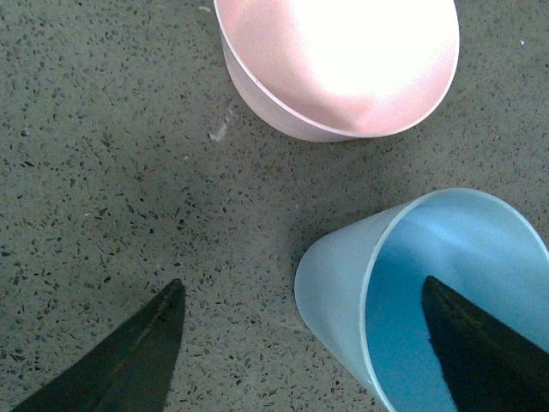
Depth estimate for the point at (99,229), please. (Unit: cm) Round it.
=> 15 cm
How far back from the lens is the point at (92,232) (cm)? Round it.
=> 15 cm
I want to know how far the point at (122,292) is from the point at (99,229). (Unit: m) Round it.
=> 0.03 m
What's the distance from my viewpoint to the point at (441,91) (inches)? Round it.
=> 6 in
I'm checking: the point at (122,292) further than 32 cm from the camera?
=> Nope
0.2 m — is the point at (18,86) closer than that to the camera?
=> Yep
